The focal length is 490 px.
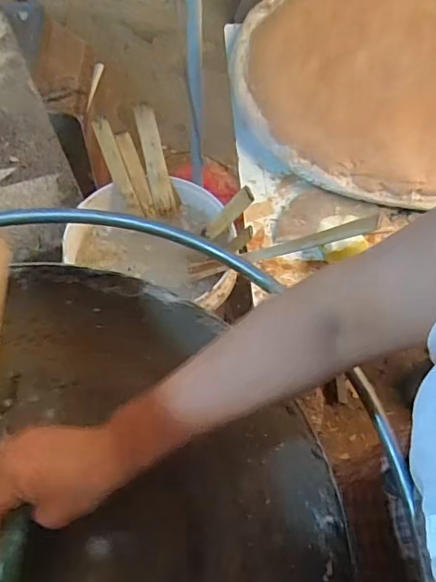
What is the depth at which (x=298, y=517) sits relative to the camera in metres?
0.47

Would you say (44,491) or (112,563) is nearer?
(44,491)

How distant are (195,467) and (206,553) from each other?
0.258 feet

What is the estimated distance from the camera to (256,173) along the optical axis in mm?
928

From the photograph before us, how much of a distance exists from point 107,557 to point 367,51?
40.39 inches

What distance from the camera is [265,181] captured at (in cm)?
92.6

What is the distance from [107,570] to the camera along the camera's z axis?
441mm

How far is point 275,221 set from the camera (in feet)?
2.88

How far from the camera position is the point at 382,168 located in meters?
0.89

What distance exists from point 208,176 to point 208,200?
820 mm

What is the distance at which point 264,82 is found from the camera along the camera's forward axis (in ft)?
3.20

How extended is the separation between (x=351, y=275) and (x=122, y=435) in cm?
21.7

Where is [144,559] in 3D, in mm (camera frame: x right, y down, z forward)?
(-66, 245, 448)

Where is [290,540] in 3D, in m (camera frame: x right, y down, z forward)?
(0.069, 0.237, 0.458)

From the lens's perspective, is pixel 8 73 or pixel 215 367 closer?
pixel 215 367

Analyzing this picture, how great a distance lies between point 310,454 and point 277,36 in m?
0.89

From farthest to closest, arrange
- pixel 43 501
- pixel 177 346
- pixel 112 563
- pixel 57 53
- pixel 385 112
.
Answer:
pixel 57 53 > pixel 385 112 > pixel 177 346 > pixel 112 563 > pixel 43 501

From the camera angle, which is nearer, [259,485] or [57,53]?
[259,485]

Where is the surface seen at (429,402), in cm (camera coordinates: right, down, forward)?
(14.2, 7.5, 31.9)

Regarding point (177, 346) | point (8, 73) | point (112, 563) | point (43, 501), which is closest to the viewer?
point (43, 501)

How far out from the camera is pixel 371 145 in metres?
0.91

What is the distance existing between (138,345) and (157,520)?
0.18 m

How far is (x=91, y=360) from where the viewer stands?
21.19 inches
